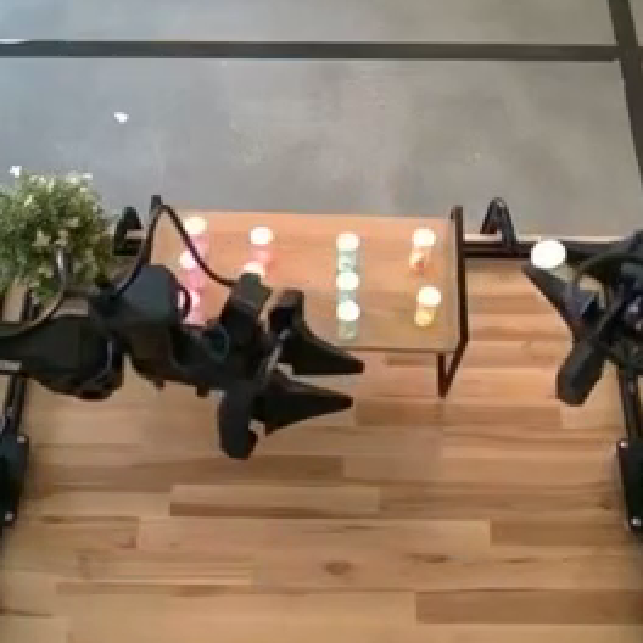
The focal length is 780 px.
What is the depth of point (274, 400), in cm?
68.3
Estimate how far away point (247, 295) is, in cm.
66.8
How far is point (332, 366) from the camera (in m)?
0.73
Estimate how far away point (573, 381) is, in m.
0.56
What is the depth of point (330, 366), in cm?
73.1
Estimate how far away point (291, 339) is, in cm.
73.5
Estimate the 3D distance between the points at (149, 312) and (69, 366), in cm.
11.5
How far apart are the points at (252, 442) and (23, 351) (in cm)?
22.3
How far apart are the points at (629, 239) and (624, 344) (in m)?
0.08
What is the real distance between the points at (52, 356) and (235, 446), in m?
0.19
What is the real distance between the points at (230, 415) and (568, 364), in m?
0.27
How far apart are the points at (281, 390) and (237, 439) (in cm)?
5.7
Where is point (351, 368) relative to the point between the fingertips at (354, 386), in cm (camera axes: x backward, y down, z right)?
-1.9, -1.5, -0.1
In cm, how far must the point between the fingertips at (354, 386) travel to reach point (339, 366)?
3.1
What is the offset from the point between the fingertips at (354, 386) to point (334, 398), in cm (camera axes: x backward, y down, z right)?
2.4, 1.0, -1.9
